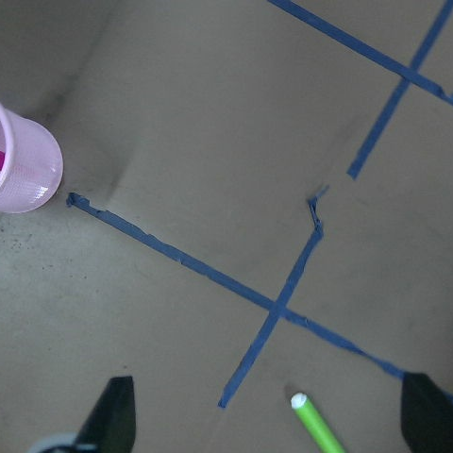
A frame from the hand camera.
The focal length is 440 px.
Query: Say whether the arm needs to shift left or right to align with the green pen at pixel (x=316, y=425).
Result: right
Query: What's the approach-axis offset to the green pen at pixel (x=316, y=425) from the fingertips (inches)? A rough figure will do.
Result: roughly 8 inches
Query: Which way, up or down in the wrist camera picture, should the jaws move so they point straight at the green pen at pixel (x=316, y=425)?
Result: down
